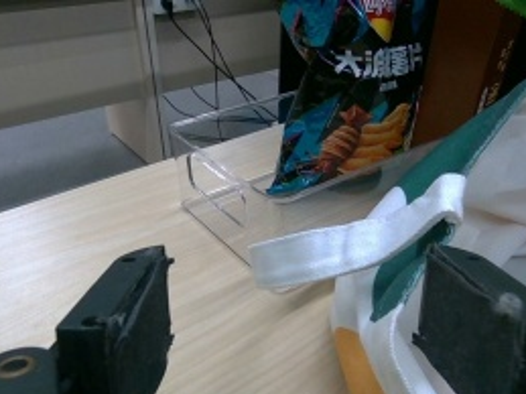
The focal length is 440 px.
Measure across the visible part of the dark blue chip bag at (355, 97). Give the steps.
Actual size ≈ 10.8 cm
Opposite edges: (296, 94), (417, 102)
Apparent size = √((417 − 296)² + (102 − 94)²) = 121 px
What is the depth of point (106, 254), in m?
0.36
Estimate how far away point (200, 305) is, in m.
0.31
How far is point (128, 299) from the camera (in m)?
0.08
